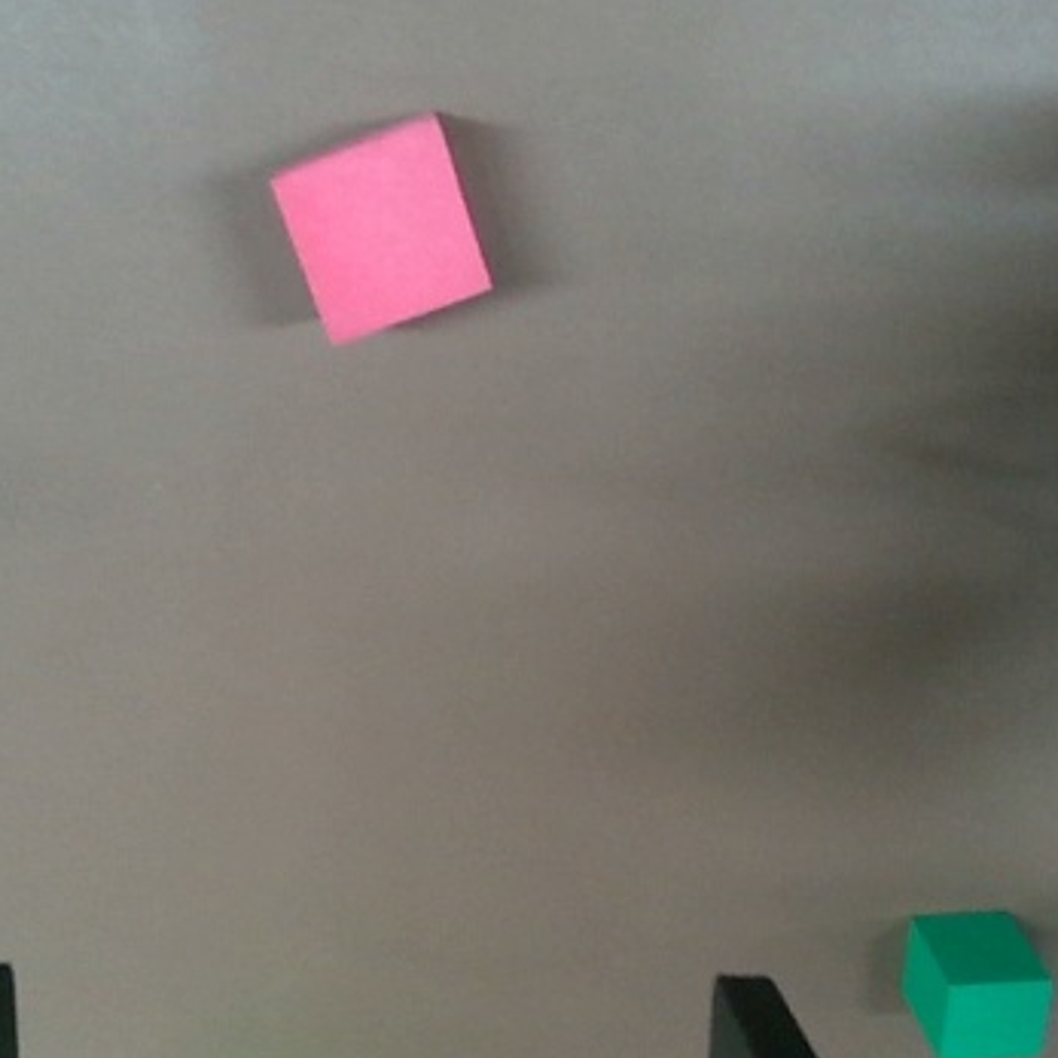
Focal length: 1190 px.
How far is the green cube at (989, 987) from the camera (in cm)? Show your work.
Physical span ≈ 6.8 cm
Endpoints: (904, 987), (1053, 987)
Span in pixels = 1053 - 904 = 149 px
Depth = focal length * physical span / span in pixels = 1190 * 6.8 / 149 = 54.3 cm
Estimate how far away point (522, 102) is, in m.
0.434
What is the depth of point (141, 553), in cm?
50.5
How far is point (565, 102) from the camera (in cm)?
43.5
